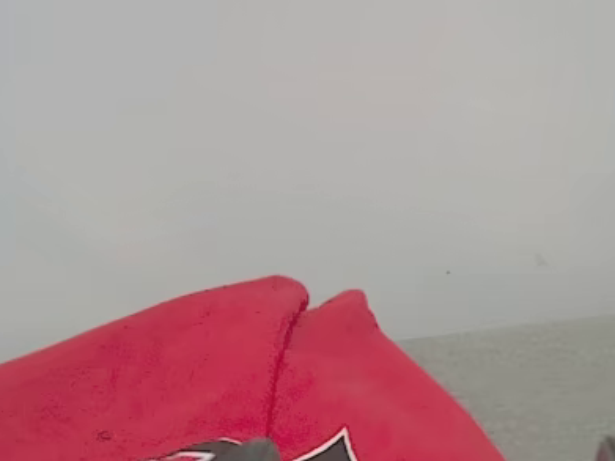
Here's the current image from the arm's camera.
(1) What distance is pixel (496, 364) from the camera at?
(A) 9 centimeters
(B) 4 centimeters
(C) 35 centimeters
(D) 18 centimeters
Solution: C
(2) Distance between pixel (427, 71) and pixel (233, 129) please
(A) 96 centimeters
(B) 12 centimeters
(C) 24 centimeters
(D) 48 centimeters
Solution: B
(3) How far does the camera sit from pixel (54, 145)?
(A) 27 centimeters
(B) 51 centimeters
Solution: B
(4) Pixel (36, 43) or pixel (132, 401), farther from camera?
(A) pixel (36, 43)
(B) pixel (132, 401)
Solution: A
